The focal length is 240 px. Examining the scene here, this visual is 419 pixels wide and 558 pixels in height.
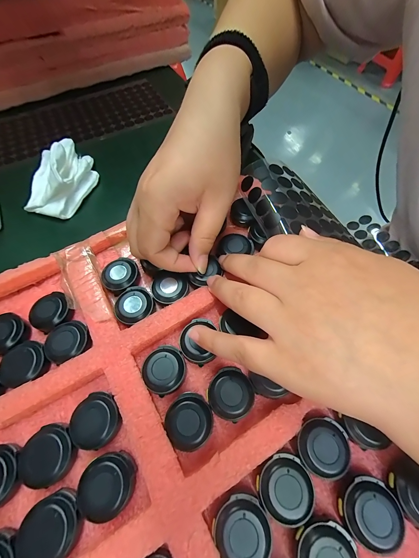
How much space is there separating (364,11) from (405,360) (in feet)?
0.879

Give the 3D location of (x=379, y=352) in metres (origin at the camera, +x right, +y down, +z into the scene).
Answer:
(0.073, 0.032, 0.103)

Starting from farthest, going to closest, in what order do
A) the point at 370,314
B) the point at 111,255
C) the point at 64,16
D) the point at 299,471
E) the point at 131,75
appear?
1. the point at 131,75
2. the point at 64,16
3. the point at 111,255
4. the point at 299,471
5. the point at 370,314

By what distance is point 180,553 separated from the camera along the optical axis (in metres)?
0.118

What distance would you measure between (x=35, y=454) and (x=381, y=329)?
0.197 m

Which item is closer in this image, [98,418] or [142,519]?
[142,519]

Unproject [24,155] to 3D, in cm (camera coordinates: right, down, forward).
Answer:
(-31.6, -21.2, 40.9)

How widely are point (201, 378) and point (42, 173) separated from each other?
279 millimetres

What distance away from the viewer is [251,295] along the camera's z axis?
0.138 m

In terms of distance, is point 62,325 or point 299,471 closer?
point 299,471

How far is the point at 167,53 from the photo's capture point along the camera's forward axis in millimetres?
412

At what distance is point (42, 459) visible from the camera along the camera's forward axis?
138 millimetres

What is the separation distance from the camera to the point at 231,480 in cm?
13.1

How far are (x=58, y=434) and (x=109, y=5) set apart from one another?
522 millimetres

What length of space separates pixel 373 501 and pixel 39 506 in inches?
7.01

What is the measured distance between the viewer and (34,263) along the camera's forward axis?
202 mm

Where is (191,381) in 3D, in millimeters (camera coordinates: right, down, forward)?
(-12, 71, 167)

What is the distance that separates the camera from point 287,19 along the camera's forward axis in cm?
21.4

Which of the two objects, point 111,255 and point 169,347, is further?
point 111,255

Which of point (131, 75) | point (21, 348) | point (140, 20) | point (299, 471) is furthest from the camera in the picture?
point (131, 75)

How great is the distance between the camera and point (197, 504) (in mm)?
126

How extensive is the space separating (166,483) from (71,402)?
81mm

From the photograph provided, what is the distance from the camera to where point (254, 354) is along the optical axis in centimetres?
12.8
